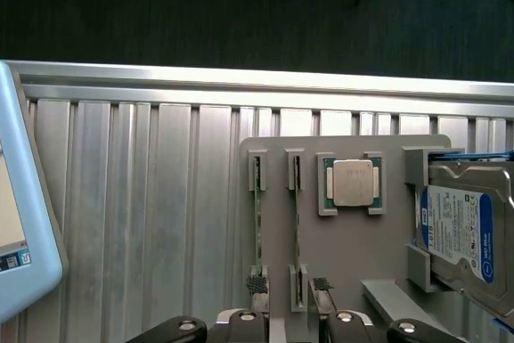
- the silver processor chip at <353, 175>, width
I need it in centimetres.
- Probably around 3.8 centimetres.
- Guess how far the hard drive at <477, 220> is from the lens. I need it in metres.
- The hard drive at <477, 220> sits about 0.239 metres away.
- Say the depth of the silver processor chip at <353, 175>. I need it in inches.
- That's 12.9 inches.
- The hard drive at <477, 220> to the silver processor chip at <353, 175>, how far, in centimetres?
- Roughly 11.3 centimetres in a straight line.
